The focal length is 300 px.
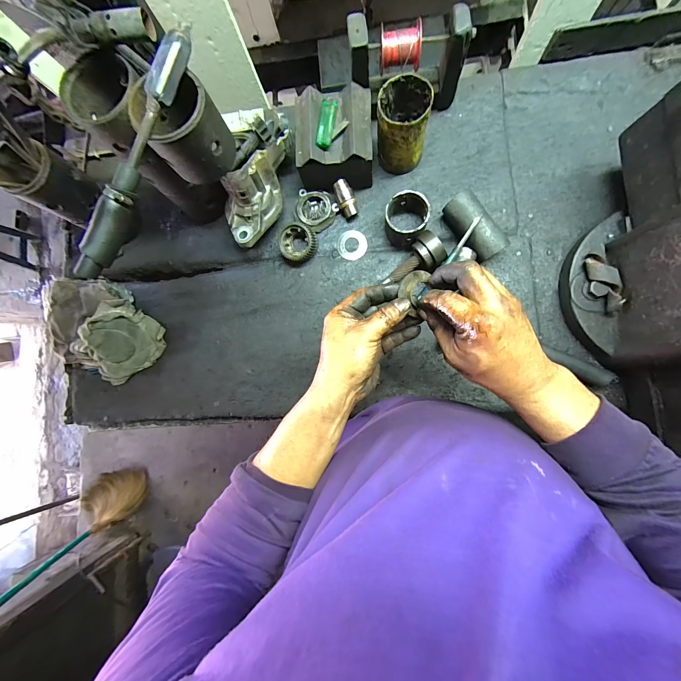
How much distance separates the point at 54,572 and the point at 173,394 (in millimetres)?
1130

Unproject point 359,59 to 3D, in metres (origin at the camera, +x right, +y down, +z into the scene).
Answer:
(0.028, -0.401, 0.422)

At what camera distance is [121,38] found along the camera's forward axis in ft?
1.049

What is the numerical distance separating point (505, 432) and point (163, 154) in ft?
1.583

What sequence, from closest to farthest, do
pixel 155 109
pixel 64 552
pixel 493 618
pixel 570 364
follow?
1. pixel 493 618
2. pixel 155 109
3. pixel 570 364
4. pixel 64 552

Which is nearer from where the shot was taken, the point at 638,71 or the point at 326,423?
the point at 326,423

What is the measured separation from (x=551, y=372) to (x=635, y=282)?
25.6 cm

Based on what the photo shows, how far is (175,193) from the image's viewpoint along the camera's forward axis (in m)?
0.471

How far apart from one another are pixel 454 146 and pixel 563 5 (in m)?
0.318

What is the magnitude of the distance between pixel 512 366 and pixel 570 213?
393mm

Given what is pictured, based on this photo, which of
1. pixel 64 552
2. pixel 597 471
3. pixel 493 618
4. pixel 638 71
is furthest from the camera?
pixel 64 552

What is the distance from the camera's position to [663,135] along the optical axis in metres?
0.365

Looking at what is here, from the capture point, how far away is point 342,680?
0.125 m

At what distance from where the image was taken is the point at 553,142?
0.499 meters

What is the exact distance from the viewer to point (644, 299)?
384 mm

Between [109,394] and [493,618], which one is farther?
[109,394]

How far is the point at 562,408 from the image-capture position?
262 millimetres

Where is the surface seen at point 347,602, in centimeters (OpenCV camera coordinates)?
(0.3, 13.6, 15.3)

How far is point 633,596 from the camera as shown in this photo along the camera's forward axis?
0.523 feet

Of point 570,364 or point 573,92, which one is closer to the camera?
point 570,364

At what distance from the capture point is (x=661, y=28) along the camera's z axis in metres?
0.450

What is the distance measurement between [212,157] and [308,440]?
35.5 centimetres

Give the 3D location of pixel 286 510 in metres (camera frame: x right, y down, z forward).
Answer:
(-0.055, 0.173, 0.301)
